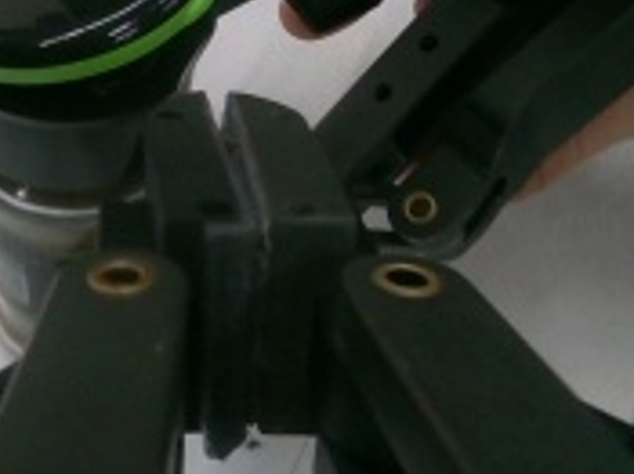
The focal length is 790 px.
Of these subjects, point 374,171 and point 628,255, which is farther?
point 628,255

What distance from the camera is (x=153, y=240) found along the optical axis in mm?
91

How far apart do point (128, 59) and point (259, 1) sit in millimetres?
168

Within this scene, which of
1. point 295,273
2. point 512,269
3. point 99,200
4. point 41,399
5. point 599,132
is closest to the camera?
point 41,399

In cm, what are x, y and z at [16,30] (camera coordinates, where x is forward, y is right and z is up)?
(9.3, -3.7, 2.6)

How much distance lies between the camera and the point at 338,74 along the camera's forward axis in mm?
251

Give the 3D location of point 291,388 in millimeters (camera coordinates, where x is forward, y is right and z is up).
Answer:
(93, -3, -18)

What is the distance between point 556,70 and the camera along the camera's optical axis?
0.117 metres

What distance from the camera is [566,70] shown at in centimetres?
11.7

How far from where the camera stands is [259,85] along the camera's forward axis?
0.791 ft

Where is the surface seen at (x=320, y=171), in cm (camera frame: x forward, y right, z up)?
(9.6, 0.0, 0.8)

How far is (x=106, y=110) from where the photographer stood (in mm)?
97

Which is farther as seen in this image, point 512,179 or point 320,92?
point 320,92

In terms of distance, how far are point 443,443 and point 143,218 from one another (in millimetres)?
49

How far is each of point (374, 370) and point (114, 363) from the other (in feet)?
0.079

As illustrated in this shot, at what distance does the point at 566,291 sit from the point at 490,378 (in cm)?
17.0

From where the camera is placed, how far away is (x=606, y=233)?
0.246 meters

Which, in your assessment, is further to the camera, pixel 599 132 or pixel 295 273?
pixel 599 132

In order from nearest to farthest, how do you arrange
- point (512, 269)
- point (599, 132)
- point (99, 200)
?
point (99, 200) → point (599, 132) → point (512, 269)

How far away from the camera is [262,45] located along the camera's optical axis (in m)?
0.250

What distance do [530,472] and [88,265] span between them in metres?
0.045

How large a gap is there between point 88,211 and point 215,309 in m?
0.036

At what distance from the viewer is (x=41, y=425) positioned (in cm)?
5.8
